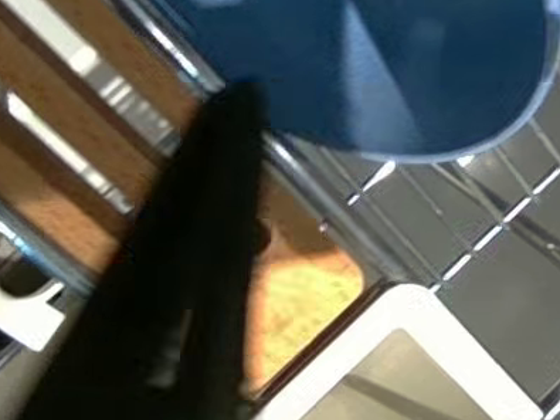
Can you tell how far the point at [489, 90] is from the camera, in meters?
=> Around 0.187 m.
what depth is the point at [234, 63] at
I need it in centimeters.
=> Around 21.7 cm.
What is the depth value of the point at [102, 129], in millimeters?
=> Around 196 mm.
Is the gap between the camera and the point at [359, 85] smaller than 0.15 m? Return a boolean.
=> False
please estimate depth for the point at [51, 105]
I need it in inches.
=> Around 7.6 in.
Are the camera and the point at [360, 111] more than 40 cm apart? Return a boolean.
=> False
